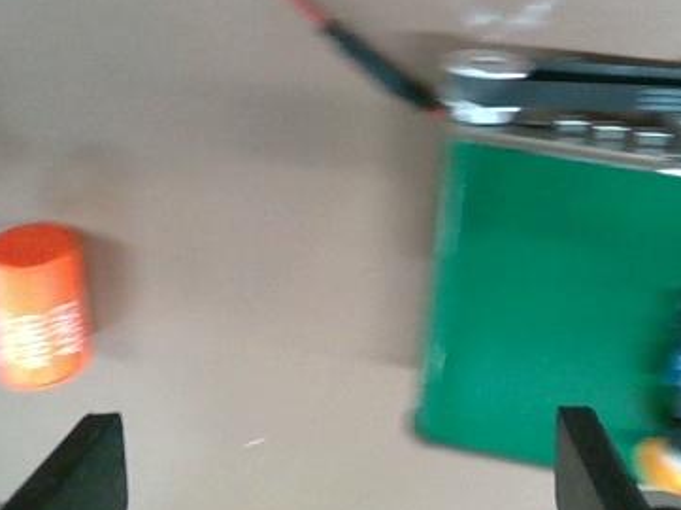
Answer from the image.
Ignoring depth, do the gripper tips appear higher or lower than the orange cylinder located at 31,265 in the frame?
Lower
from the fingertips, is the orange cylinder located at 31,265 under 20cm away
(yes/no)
No
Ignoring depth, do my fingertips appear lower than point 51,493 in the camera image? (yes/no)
No
